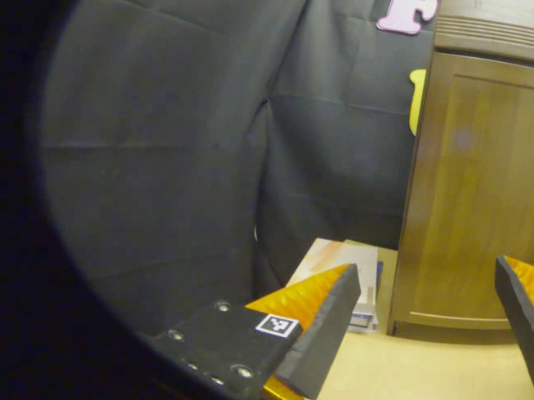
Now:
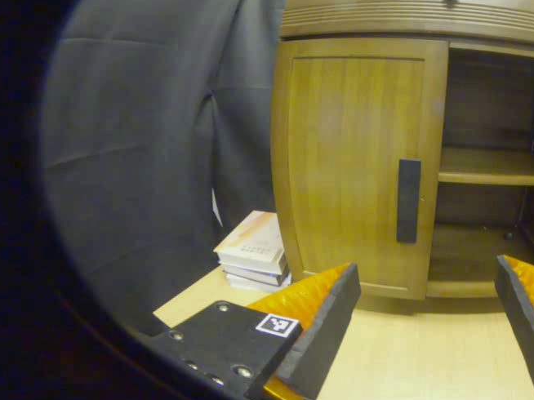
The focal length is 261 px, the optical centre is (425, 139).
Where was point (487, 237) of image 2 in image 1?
hidden
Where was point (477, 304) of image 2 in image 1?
hidden
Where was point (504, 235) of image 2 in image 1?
out of view
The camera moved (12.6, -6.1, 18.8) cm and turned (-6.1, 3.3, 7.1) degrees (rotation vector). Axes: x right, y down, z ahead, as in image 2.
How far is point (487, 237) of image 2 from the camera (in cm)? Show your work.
In image 1: hidden, so can't triangulate
Depth by eye ≈ 73.2 cm
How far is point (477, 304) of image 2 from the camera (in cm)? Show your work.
In image 1: hidden, so can't triangulate
Depth by eye ≈ 50.6 cm
